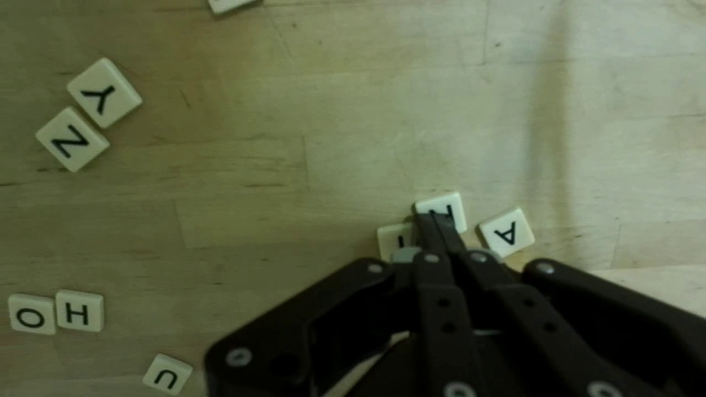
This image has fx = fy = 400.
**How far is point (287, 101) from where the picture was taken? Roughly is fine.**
Around 15 cm

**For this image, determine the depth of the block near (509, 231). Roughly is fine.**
Around 18 cm

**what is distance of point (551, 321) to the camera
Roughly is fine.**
Around 9 cm

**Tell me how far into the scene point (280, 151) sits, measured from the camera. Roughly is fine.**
Around 16 cm

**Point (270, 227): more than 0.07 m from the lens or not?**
Yes

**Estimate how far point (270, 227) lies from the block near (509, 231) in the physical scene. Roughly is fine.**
Around 10 cm

